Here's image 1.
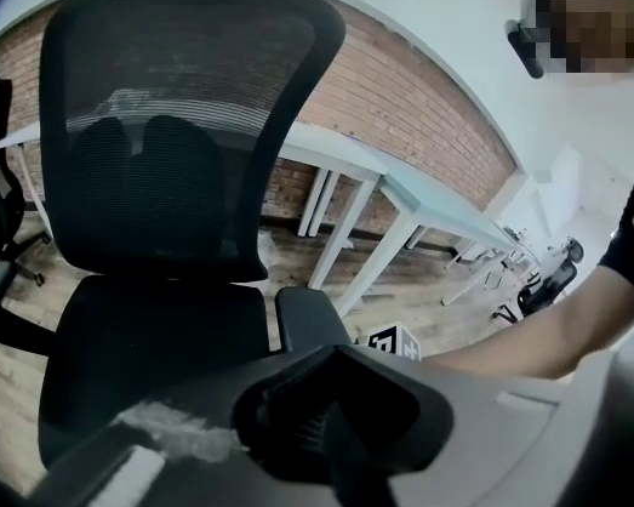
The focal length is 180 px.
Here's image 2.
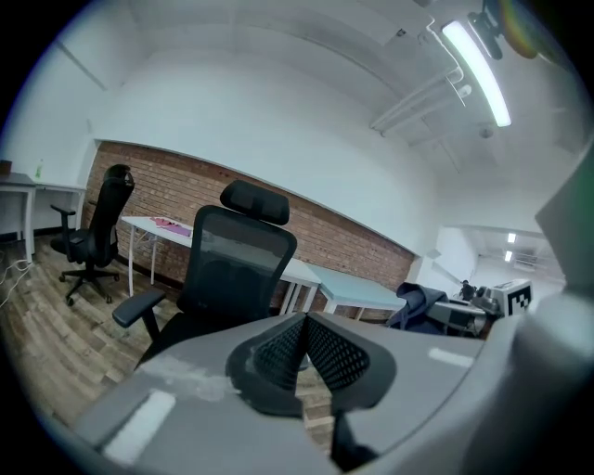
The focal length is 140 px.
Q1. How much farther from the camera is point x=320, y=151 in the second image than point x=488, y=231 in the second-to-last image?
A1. 64.4 centimetres

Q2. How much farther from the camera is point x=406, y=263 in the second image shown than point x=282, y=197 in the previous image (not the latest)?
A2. 94.1 centimetres

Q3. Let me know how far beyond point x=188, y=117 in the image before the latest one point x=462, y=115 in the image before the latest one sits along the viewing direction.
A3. 70.4 centimetres

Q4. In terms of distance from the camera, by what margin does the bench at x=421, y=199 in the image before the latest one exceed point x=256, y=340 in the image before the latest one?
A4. 11.1 centimetres

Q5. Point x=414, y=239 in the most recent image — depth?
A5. 188.6 centimetres

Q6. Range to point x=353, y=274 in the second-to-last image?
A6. 126.4 centimetres

